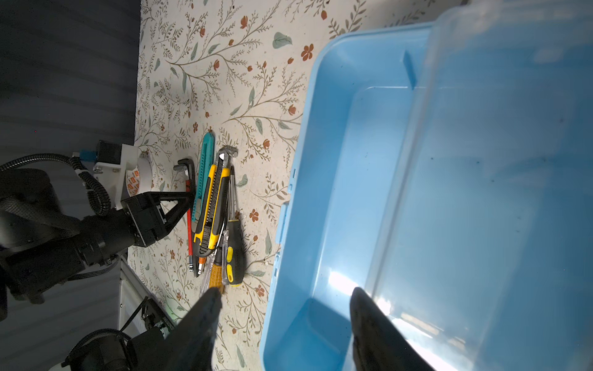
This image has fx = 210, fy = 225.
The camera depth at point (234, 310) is 12.5 inches.
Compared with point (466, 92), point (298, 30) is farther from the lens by 3.5 inches.
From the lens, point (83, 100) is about 19.4 inches away.
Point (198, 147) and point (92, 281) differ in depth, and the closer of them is point (198, 147).
